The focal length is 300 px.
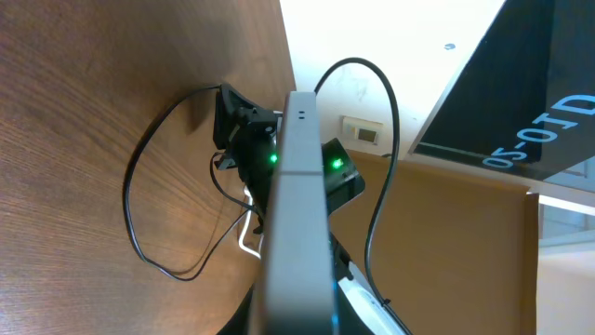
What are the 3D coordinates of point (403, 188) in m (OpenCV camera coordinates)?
(0.352, 0.070, 1.016)

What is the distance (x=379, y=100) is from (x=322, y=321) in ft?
2.578

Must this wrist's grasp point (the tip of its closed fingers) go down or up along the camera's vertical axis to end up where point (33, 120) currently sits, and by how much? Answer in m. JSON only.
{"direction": "up", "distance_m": 0.067}

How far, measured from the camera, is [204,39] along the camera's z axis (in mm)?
378

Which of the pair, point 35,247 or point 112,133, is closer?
point 35,247

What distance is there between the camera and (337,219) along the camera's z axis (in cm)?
101.0

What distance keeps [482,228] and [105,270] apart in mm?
1003

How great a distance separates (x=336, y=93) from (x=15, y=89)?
0.703 meters

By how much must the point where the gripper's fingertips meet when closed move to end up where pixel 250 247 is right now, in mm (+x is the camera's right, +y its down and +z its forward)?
(-122, 171, 684)

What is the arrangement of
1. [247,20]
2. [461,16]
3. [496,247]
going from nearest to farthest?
[247,20] < [461,16] < [496,247]

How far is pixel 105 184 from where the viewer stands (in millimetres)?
283

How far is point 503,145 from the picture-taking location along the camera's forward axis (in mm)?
871

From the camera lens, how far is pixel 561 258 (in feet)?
5.536

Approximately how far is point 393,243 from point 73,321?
0.851 meters

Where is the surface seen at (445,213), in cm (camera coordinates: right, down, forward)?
(47.5, 14.8, 96.8)

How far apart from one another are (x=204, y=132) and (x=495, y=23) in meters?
0.518

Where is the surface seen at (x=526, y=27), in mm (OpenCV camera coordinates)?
(388, -238, 508)

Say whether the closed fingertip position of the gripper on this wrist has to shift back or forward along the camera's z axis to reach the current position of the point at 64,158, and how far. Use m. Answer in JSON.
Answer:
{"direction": "forward", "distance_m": 0.142}

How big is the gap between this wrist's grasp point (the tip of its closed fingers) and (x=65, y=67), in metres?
0.238

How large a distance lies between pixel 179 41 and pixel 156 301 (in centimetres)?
34.2

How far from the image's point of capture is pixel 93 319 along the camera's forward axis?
30.9 cm

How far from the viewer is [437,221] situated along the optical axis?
96.3cm

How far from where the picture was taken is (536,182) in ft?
3.208

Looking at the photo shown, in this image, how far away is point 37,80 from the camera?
20.6 cm

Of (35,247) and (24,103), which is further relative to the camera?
(35,247)

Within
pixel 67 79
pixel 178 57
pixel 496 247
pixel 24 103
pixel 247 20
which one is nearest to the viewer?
pixel 24 103

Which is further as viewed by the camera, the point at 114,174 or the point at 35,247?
the point at 114,174
